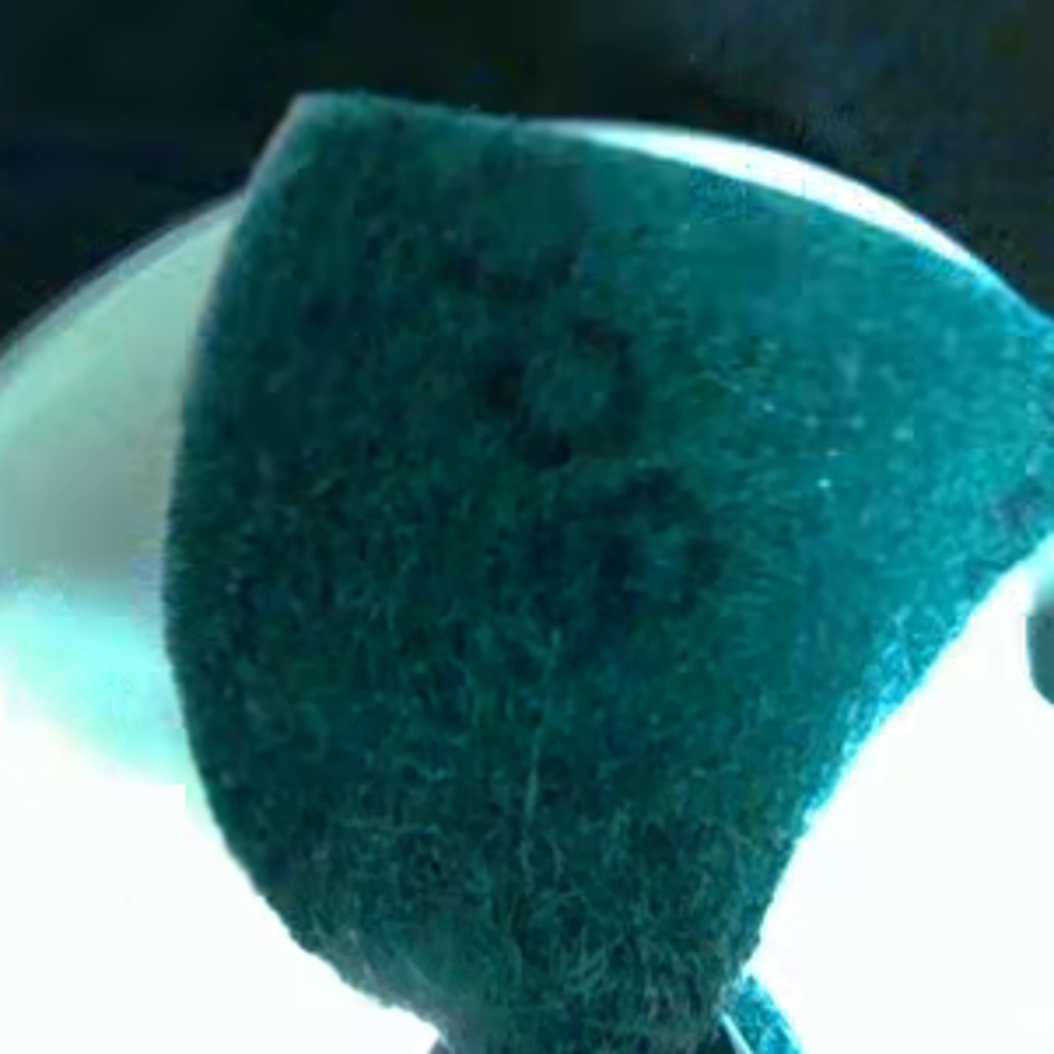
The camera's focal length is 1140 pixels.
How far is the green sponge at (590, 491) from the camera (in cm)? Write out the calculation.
Actual size ≈ 6.3 cm
Opposite edges: (289, 926), (794, 198)
Size in pixels = √((794 − 289)² + (926 − 198)²) = 886 px
Distance from the camera = focal length × actual size ÷ size in pixels = 1140 × 6.3 ÷ 886 = 8.1 cm
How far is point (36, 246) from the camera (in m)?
0.118
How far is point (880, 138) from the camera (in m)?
0.157
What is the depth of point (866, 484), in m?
0.078
